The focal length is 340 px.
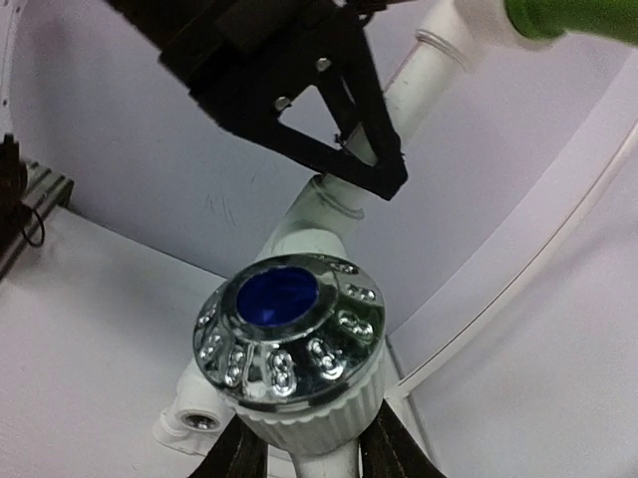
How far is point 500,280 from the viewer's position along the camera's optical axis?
606mm

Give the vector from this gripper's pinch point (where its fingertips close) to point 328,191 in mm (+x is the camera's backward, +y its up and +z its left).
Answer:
(-64, 73, -5)

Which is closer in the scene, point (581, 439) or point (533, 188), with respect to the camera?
point (581, 439)

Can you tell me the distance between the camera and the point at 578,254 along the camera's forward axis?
48.3cm

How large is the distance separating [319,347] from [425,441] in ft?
2.170

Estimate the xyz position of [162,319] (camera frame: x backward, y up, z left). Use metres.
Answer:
(-0.443, -0.112, 0.208)

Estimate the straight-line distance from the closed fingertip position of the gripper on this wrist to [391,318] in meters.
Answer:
0.695

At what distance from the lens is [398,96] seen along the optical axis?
13.7 centimetres

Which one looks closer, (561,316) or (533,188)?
(561,316)

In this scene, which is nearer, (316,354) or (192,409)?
(316,354)

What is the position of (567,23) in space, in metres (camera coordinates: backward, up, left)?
(-0.074, 0.070, -0.083)

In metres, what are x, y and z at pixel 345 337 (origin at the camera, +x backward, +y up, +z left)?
(-0.065, -0.019, -0.007)

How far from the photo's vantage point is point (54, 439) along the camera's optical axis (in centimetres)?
22.9

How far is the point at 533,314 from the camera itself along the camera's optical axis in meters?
0.517

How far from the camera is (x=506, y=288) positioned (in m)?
0.440

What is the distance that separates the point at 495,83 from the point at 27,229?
0.762 metres

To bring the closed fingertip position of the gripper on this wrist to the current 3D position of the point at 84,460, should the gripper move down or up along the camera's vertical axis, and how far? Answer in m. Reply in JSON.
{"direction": "down", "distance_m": 0.163}

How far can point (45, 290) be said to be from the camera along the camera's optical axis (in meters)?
0.343

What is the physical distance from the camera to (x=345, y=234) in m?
0.165

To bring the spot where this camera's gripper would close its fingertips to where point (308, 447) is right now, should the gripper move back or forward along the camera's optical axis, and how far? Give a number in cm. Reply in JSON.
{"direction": "back", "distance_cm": 2.1}

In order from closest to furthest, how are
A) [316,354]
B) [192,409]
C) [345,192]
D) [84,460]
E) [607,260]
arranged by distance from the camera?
1. [316,354]
2. [345,192]
3. [192,409]
4. [84,460]
5. [607,260]

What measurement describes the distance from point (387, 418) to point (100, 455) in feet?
1.092

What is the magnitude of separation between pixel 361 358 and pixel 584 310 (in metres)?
0.584

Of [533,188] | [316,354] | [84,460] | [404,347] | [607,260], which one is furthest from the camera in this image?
[404,347]

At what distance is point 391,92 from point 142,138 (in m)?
0.434

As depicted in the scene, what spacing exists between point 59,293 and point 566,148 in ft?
3.026

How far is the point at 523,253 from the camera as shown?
585 mm
